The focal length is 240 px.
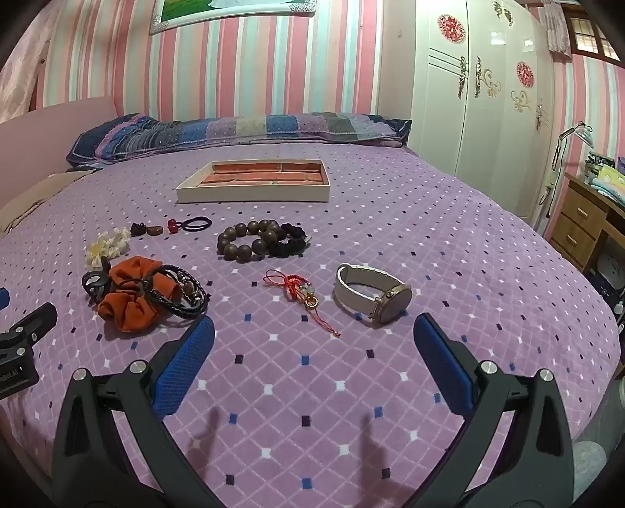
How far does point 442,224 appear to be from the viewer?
41.3cm

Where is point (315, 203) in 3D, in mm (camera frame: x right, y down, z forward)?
(6, -90, 472)

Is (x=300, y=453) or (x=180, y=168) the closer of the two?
(x=300, y=453)

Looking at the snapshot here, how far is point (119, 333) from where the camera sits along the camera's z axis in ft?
0.561

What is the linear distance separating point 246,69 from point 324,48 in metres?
0.611

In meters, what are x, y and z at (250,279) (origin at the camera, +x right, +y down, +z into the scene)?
(-0.070, 0.034, 0.267)

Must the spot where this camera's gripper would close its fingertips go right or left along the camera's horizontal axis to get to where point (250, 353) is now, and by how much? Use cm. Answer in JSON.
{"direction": "left", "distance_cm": 5.1}

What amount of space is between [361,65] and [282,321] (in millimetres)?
1971

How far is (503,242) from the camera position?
1.222 feet

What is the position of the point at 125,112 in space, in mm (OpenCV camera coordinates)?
(-1626, -1190, 1371)

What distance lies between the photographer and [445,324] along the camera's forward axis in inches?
8.21

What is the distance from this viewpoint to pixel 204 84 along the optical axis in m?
1.407

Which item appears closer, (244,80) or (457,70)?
(457,70)

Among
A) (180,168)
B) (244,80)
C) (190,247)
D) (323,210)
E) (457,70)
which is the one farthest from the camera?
(244,80)

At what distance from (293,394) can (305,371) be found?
0.021 metres

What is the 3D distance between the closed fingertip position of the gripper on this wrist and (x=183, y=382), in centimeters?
7.7

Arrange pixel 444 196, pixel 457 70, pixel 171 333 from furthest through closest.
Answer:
pixel 457 70, pixel 444 196, pixel 171 333

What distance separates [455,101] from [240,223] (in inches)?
59.37

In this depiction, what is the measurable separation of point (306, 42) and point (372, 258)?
6.114 ft

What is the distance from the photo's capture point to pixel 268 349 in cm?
18.4

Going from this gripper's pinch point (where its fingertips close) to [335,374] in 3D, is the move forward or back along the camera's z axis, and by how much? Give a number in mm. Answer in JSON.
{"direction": "forward", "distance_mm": 38}

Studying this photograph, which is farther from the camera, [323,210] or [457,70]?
[457,70]

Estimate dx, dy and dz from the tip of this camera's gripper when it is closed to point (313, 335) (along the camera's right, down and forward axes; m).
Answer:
(0.000, 0.039, 0.072)

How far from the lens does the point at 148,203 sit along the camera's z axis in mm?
464

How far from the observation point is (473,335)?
0.630ft

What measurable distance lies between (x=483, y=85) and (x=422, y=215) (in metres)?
1.453

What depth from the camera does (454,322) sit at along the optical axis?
21.1 cm
